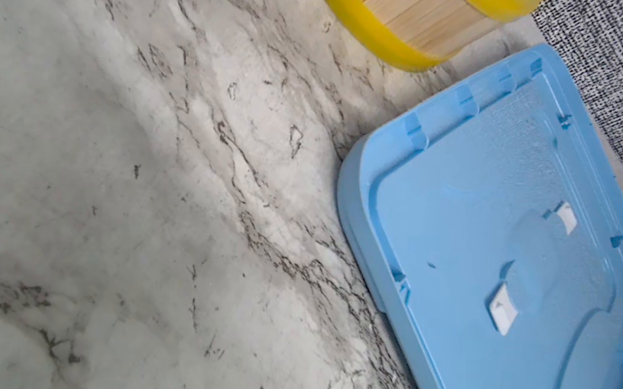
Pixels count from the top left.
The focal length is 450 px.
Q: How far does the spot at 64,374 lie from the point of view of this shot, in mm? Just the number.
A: 117
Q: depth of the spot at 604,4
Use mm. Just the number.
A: 521
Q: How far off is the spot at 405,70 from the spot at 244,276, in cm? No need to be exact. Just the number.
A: 18
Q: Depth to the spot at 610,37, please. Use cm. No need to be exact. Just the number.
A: 54
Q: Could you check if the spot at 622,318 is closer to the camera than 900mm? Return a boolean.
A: True
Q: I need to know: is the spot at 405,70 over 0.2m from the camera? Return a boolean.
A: True
